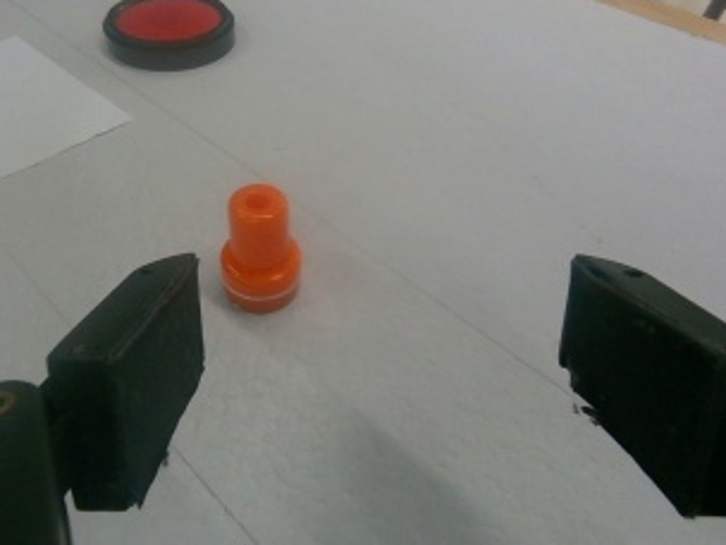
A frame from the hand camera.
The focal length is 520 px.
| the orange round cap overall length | 41 millimetres |
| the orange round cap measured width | 24 millimetres |
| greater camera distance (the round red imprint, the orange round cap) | the round red imprint |
